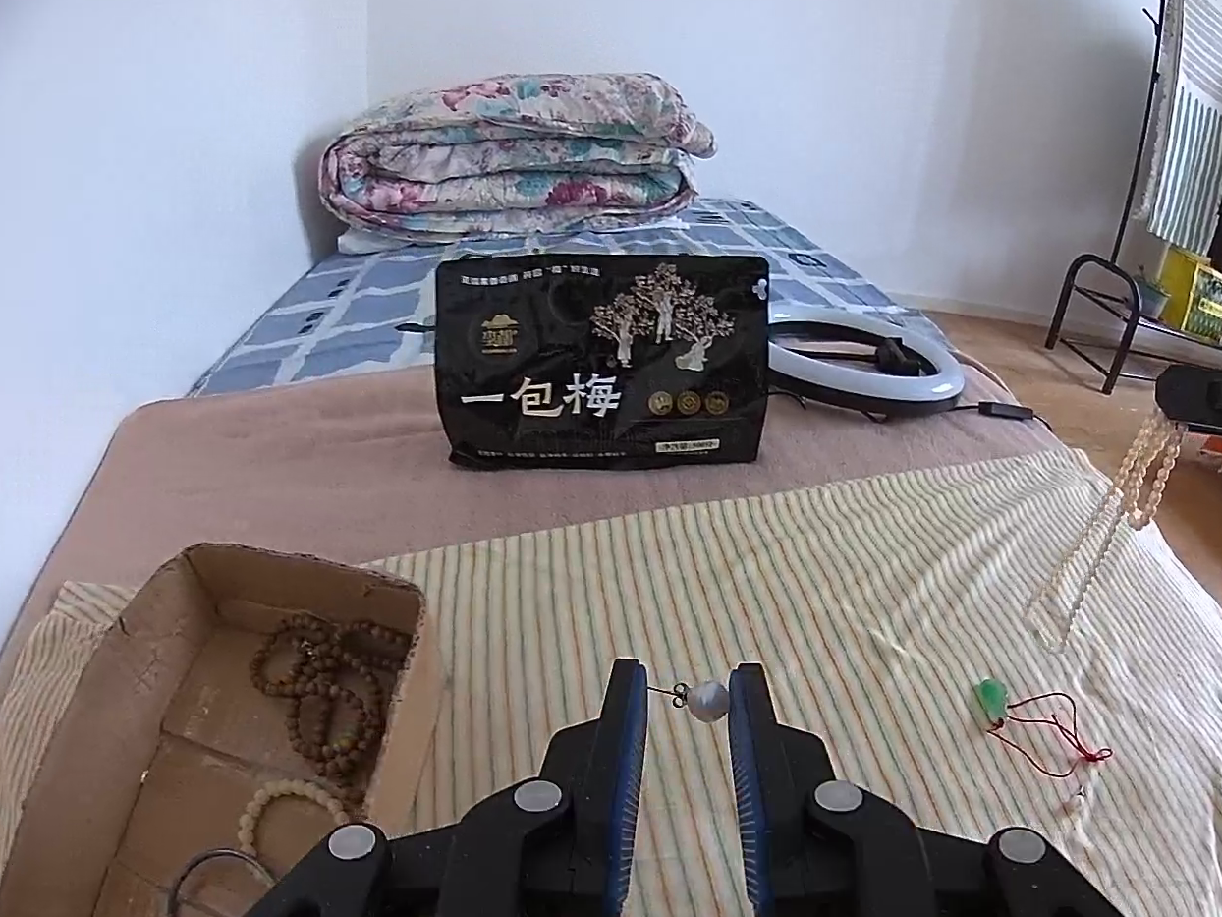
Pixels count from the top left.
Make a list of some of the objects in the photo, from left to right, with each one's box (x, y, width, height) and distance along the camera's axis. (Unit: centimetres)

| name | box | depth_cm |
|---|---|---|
| brown bead necklace | [250, 613, 161, 168] | 26.5 |
| folded floral quilt | [319, 73, 395, 169] | 92.9 |
| black snack bag | [435, 254, 333, 215] | 40.8 |
| white ring light | [768, 303, 197, 110] | 51.1 |

